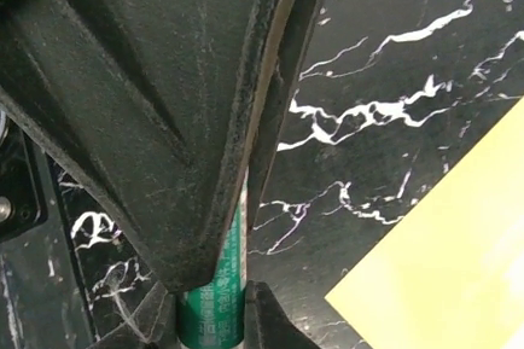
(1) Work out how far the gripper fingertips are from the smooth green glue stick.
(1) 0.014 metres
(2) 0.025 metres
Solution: (2)
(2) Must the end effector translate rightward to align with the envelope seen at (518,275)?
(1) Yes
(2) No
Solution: (1)
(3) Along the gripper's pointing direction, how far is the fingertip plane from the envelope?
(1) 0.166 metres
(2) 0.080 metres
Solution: (2)
